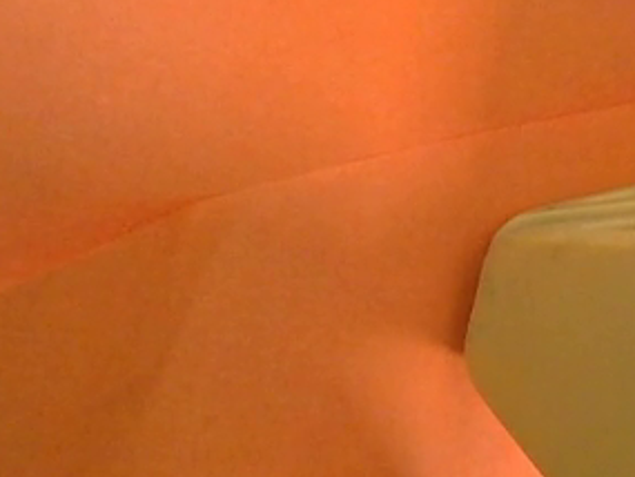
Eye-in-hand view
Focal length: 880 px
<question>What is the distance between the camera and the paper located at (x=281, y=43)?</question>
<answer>7.4 cm.</answer>
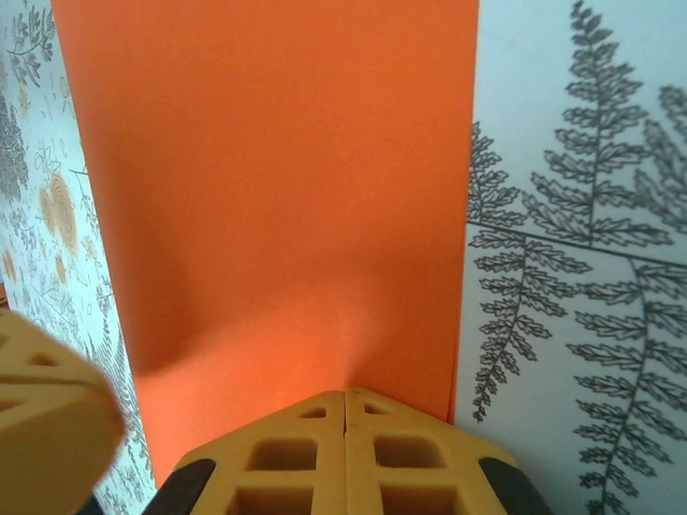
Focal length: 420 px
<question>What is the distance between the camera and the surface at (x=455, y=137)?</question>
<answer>6.4 cm.</answer>
